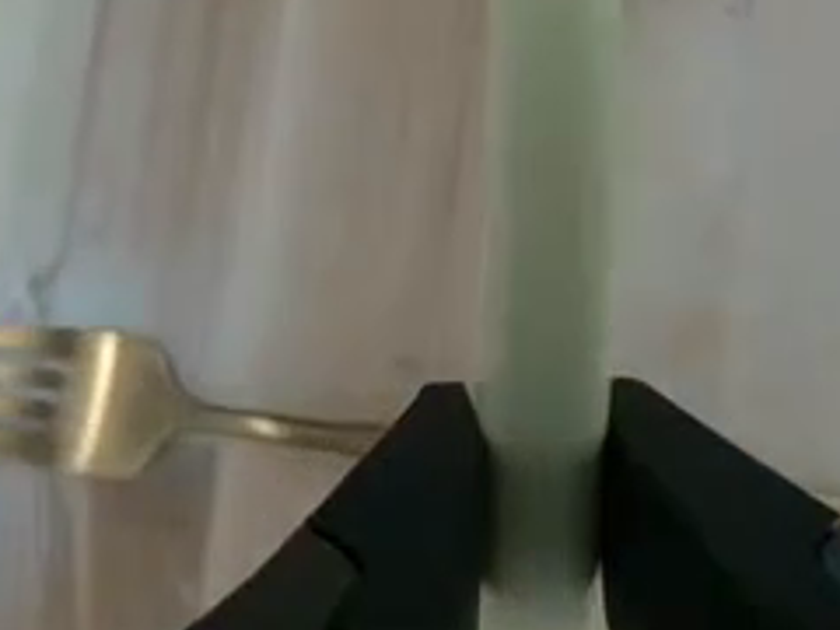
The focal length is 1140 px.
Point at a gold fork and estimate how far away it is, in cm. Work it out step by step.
Pixel: (68, 400)
Edge pixels: (97, 478), (126, 334)
Span in the image = sqrt((126 - 97)**2 + (478 - 334)**2) = 147 px
True span ~ 2.5 cm
Depth = focal length * true span / span in the image = 1140 * 2.5 / 147 = 19.4 cm
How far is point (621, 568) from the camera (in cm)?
9.2
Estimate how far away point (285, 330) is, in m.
0.201
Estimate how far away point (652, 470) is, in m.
0.085
